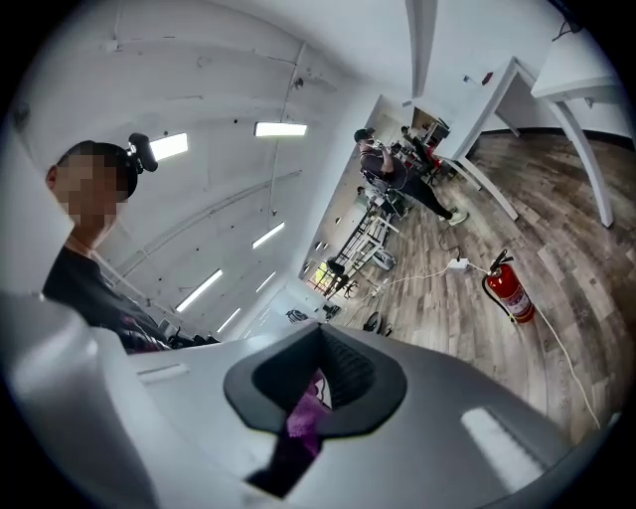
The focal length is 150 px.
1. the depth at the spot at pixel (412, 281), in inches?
68.5 in, roughly.
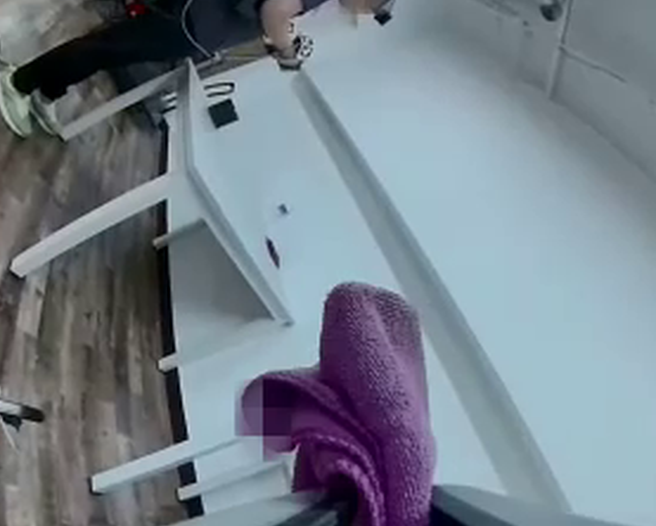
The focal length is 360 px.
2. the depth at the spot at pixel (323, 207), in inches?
86.3 in, roughly.
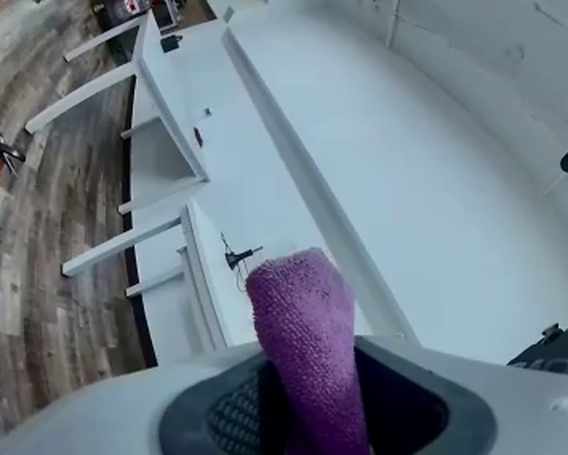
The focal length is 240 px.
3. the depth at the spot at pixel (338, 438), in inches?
2.8 in, roughly.
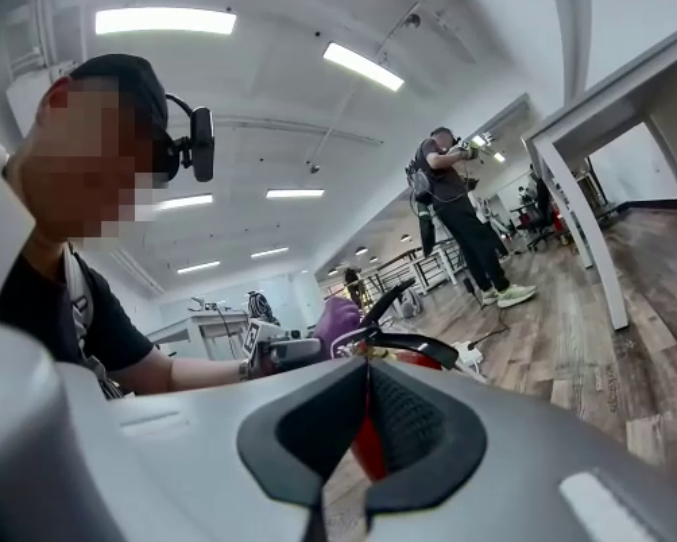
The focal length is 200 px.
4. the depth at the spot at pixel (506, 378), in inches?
20.5 in, roughly.
